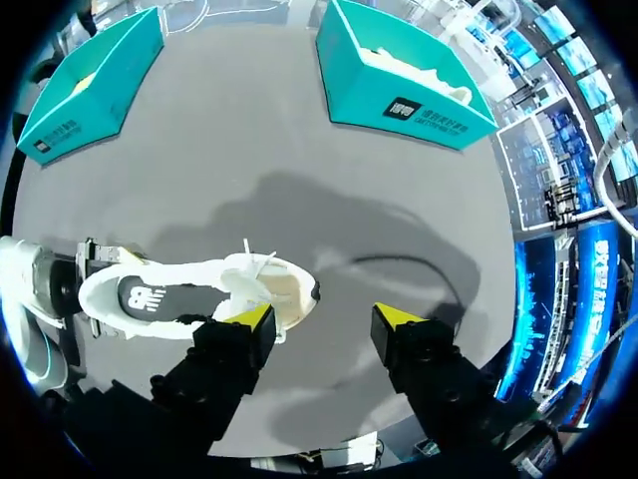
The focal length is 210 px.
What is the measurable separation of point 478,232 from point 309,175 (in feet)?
1.403

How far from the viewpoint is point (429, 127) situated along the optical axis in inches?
13.70

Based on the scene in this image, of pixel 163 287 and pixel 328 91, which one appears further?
pixel 328 91

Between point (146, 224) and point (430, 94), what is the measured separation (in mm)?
474

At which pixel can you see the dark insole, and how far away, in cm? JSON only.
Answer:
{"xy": [150, 295], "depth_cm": 18.5}

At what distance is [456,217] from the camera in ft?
1.300

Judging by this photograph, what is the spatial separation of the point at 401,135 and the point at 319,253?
293 mm

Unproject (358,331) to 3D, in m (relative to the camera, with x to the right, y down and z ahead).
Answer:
(0.054, 0.156, 0.296)

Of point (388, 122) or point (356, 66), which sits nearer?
point (356, 66)

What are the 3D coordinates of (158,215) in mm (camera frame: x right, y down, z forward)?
(-238, -22, 236)

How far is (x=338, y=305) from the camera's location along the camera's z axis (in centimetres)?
29.4

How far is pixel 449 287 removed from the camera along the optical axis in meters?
0.363

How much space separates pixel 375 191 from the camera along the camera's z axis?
341mm

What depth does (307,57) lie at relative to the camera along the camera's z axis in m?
0.353

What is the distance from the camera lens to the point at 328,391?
0.871 feet

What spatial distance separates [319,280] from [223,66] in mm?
447

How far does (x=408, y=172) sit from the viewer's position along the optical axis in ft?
1.216
